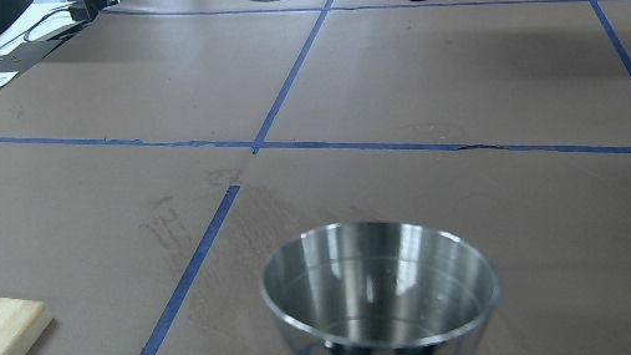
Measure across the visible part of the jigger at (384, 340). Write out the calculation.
Real size ≈ 6.8 cm
Edge pixels: (285, 340), (478, 340)
Size in pixels = 478 - 285 = 193 px
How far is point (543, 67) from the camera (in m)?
0.681
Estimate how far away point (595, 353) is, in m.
0.356
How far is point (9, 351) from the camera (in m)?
0.384
